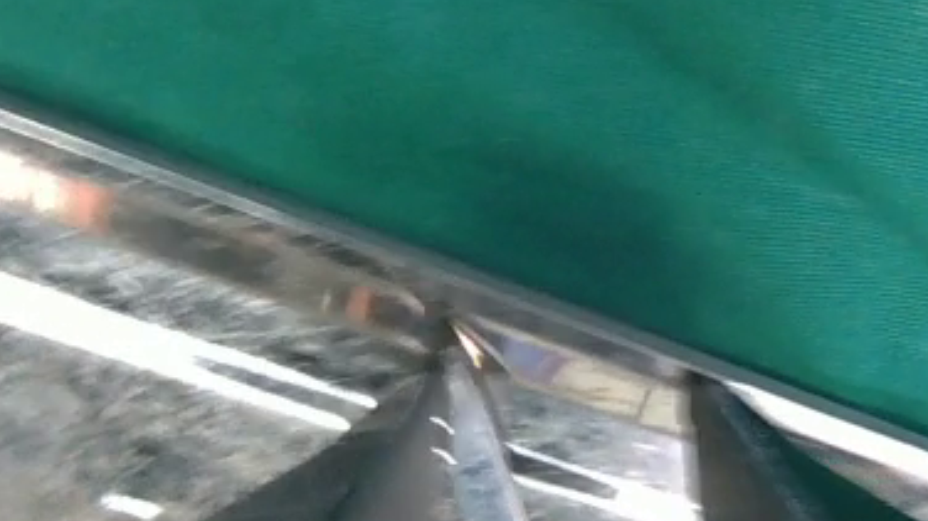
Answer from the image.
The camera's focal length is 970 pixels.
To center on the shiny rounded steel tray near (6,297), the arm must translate left.
